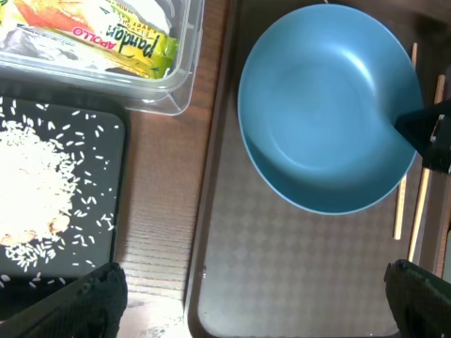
**How far forward must the end effector still travel before its fingertips come level with the yellow-green wrapper at [130, 38]? A rough figure will do. Spell it out.**
Twenty-two centimetres

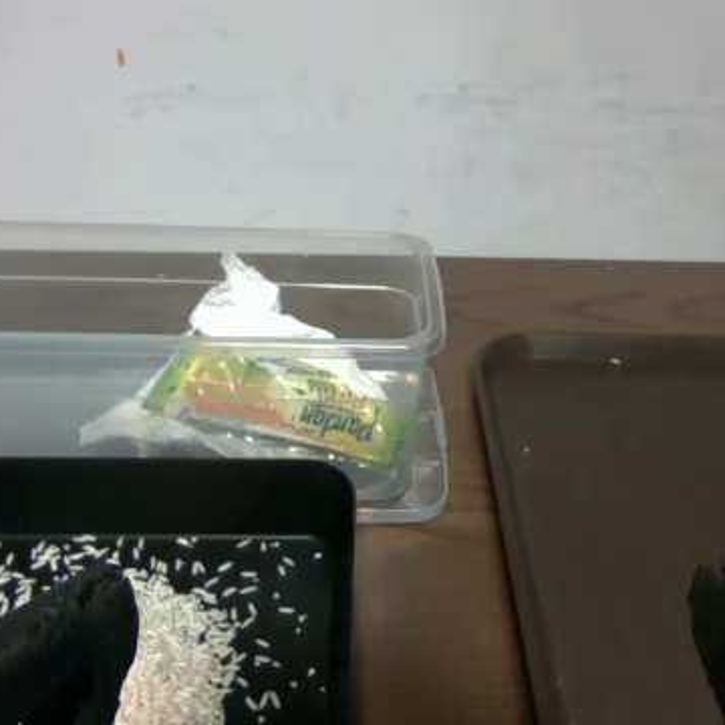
**How far forward must the end effector still travel before its fingertips come level with the wrapper at [288, 395]? A rough figure will do. Spell it out.**
Twenty-five centimetres

